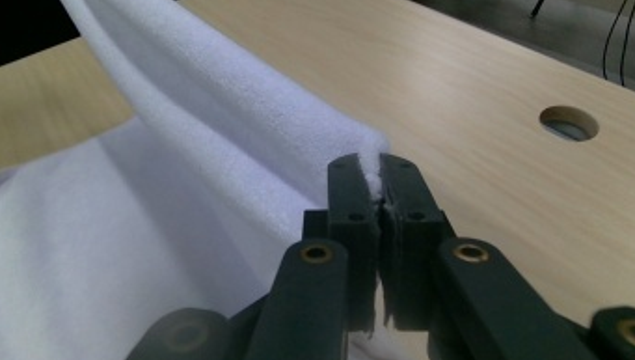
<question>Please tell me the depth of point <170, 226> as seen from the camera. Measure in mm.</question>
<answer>Approximately 328 mm.</answer>
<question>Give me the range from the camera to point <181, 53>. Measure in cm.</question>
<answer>Its depth is about 16.8 cm.</answer>
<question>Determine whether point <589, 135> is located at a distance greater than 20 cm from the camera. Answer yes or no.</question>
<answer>yes</answer>
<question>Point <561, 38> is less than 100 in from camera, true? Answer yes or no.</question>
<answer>yes</answer>
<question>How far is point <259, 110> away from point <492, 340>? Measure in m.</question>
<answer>Estimated: 0.103 m.</answer>
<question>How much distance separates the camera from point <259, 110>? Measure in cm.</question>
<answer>It's 13.5 cm away.</answer>
